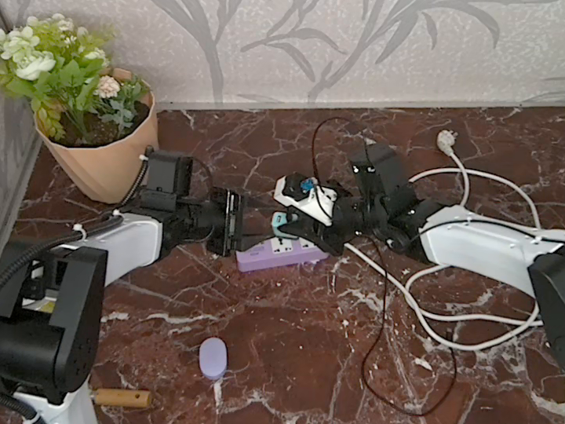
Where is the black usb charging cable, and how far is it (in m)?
(440, 409), 0.843 m
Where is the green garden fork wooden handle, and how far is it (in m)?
(119, 397), 0.832 m
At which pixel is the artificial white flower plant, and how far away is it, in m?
(60, 66), 0.887 m
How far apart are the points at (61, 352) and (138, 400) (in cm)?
38.3
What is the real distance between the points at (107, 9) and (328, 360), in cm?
74.0
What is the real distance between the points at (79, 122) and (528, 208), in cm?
80.1
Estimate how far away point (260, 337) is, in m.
0.913
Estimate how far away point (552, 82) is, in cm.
123.3
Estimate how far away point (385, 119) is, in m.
1.217
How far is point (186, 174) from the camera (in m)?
0.811
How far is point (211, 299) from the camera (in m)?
0.953
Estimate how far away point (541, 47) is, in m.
1.166
